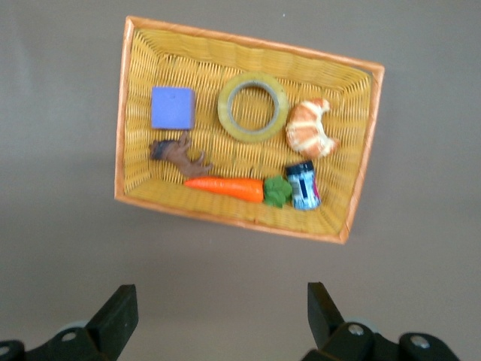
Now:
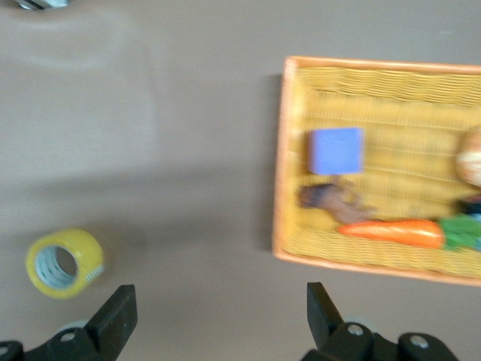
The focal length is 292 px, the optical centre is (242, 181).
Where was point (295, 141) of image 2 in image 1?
[144, 97]
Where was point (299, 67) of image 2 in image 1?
[136, 27]
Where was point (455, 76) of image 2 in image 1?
[271, 52]
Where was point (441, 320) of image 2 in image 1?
[268, 267]
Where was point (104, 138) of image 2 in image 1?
out of view
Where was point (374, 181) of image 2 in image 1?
[217, 142]
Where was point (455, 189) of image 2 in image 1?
[284, 155]
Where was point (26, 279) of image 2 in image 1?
out of view
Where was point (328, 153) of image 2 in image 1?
[162, 109]
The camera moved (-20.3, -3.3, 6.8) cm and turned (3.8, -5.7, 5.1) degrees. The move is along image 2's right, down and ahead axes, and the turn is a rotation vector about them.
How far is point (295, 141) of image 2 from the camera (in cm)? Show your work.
Same point in image 1: (144, 97)
Lens distortion: small
With the camera's turn undone = (144, 97) rotated by (-3.8, 5.7, -5.1) degrees = (171, 127)
Disparity in x = 171 - 295 = -124 px
Pixels from centre = 171 - 242 = -71 px
Depth = (focal length * move right - pixels from centre * move ahead) / disparity = (292 * (-20.3) - (-71) * 6.8) / (-124) = (-5927.6 - (-482.8)) / (-124) = -5444.8 / (-124) = 43.9 cm
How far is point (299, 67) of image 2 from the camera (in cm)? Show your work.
Same point in image 1: (136, 27)
Lens distortion: small
With the camera's turn undone = (136, 27) rotated by (-3.8, 5.7, -5.1) degrees = (159, 63)
Disparity in x = 159 - 299 = -140 px
Pixels from centre = 159 - 242 = -83 px
Depth = (focal length * move right - pixels from centre * move ahead) / disparity = (292 * (-20.3) - (-83) * 6.8) / (-140) = (-5927.6 - (-564.4)) / (-140) = -5363.2 / (-140) = 38.3 cm
